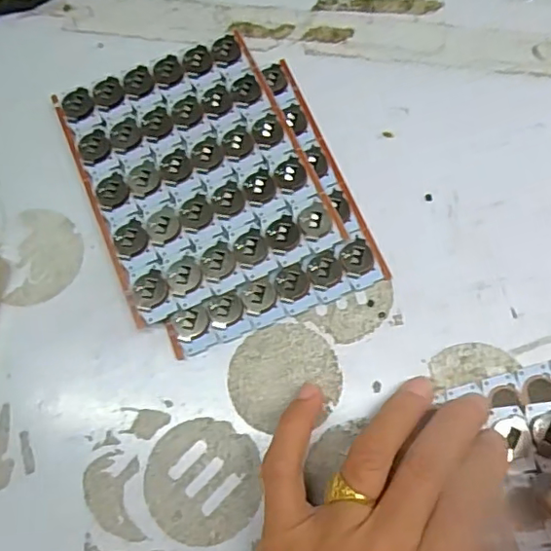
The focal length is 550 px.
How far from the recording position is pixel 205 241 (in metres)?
0.29

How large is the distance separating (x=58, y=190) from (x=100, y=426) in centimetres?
13.3

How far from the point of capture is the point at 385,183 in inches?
12.06

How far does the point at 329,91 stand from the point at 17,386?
236 millimetres

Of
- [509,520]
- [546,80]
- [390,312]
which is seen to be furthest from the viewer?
[546,80]

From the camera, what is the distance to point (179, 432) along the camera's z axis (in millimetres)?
265

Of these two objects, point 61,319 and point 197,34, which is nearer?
point 61,319

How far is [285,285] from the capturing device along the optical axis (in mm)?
280

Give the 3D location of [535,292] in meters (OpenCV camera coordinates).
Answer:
(0.134, 0.009, 0.283)

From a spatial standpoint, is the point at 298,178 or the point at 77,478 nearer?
the point at 77,478

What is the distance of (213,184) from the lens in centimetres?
29.9

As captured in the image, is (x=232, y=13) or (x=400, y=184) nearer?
(x=400, y=184)

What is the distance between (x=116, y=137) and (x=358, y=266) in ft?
0.50

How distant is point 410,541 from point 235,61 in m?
0.27

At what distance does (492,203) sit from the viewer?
30.0 centimetres

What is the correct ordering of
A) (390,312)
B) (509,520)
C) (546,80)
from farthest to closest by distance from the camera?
(546,80) → (390,312) → (509,520)

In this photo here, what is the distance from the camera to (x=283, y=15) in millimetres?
346

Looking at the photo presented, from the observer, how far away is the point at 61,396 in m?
0.27

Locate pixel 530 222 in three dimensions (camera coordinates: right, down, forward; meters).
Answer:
(0.137, -0.029, 0.295)

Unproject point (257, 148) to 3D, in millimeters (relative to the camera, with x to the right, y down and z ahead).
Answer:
(-10, -70, 304)

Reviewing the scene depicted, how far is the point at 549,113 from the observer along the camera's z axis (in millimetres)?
319

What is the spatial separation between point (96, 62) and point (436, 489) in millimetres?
302

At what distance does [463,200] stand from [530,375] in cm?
9.9
